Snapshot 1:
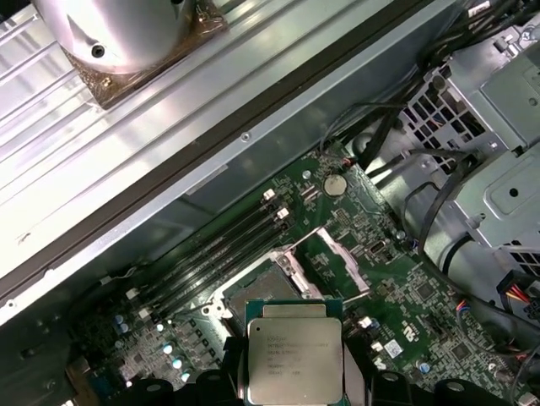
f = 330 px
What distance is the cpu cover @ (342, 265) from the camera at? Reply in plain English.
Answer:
Along the camera's viewing axis, the cpu cover @ (342, 265) is 30.0 cm out.
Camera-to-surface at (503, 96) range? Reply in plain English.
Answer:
The range from the camera to the surface at (503, 96) is 23.0 cm.
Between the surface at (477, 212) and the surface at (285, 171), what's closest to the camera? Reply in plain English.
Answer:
Of the surface at (477, 212) and the surface at (285, 171), nearest the camera position is the surface at (477, 212).
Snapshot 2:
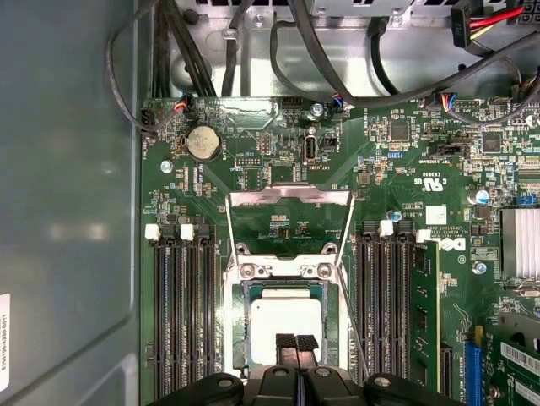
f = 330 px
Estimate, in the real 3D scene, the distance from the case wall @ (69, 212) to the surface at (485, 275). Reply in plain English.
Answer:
distance from the case wall @ (69, 212) to the surface at (485, 275) is roughly 23.3 cm
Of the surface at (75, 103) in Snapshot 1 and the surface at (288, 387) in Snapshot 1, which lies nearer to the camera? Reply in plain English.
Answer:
Of the two, the surface at (75, 103) in Snapshot 1 and the surface at (288, 387) in Snapshot 1, the one nearest the camera is the surface at (288, 387) in Snapshot 1.
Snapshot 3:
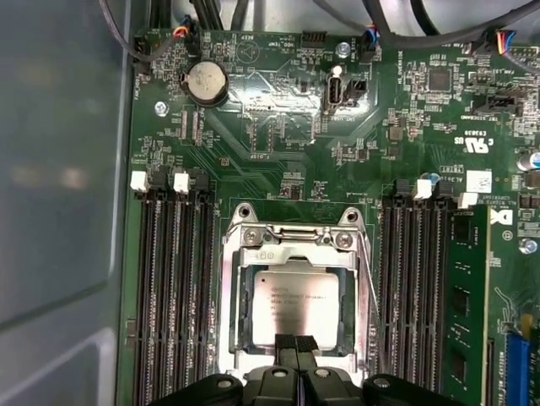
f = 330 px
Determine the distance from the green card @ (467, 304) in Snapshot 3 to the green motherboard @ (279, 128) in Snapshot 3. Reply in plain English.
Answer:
The estimated distance from the green motherboard @ (279, 128) in Snapshot 3 to the green card @ (467, 304) in Snapshot 3 is 12.3 cm.
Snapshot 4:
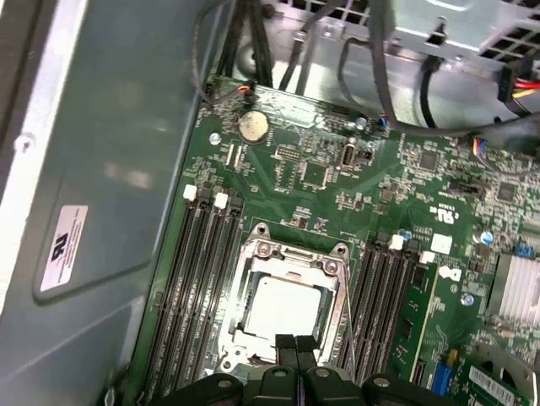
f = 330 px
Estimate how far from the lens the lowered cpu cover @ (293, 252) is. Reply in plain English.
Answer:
The camera sees the lowered cpu cover @ (293, 252) at a depth of 22.1 cm.
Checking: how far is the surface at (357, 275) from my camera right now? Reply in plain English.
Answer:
The surface at (357, 275) sits 22.6 cm from the camera.
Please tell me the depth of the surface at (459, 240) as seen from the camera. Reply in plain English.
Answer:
The range from the camera to the surface at (459, 240) is 22.8 cm.
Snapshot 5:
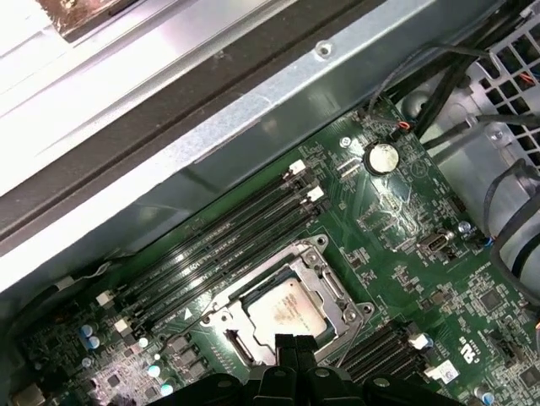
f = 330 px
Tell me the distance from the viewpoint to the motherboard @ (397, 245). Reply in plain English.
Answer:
The distance from the camera to the motherboard @ (397, 245) is 22.9 cm.
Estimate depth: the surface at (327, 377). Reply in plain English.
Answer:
The surface at (327, 377) appears at a camera distance of 10.6 cm.
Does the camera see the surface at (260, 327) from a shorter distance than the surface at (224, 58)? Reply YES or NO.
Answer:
NO
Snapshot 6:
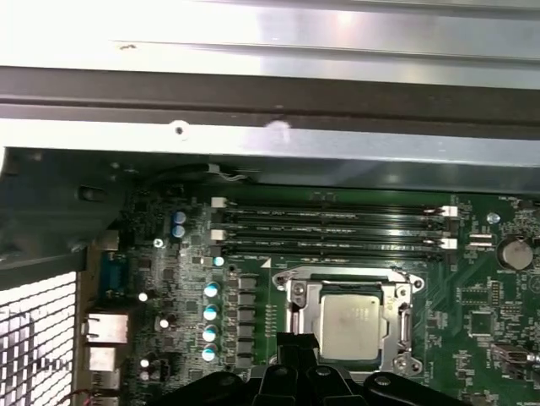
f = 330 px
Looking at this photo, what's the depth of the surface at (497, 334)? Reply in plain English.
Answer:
The surface at (497, 334) lies at roughly 22.6 cm from the camera.
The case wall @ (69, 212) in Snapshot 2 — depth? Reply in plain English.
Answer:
Looking through the camera, the case wall @ (69, 212) in Snapshot 2 is about 13.9 cm away.
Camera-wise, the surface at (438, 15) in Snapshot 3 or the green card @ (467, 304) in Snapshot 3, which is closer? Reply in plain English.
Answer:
Looking at the surface at (438, 15) in Snapshot 3 and the green card @ (467, 304) in Snapshot 3, the camera sits closer to the green card @ (467, 304) in Snapshot 3.
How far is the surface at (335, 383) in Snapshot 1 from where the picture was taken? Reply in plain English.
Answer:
As far as I can tell, the surface at (335, 383) in Snapshot 1 is 14.1 cm from the camera.
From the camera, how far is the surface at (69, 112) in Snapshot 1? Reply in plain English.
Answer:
As far as I can tell, the surface at (69, 112) in Snapshot 1 is 35.5 cm from the camera.
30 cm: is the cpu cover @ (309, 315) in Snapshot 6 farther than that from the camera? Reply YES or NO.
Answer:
NO
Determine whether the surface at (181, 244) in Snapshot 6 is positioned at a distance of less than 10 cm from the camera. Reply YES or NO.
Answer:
NO
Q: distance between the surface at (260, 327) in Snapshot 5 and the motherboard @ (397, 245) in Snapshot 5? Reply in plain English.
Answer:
The distance from the surface at (260, 327) in Snapshot 5 to the motherboard @ (397, 245) in Snapshot 5 is 10.8 cm.
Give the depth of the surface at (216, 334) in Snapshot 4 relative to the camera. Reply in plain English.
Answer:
The distance from the camera to the surface at (216, 334) in Snapshot 4 is 22.5 cm.
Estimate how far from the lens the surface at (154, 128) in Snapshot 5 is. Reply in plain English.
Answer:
The z-distance from the camera to the surface at (154, 128) in Snapshot 5 is 7.9 cm.
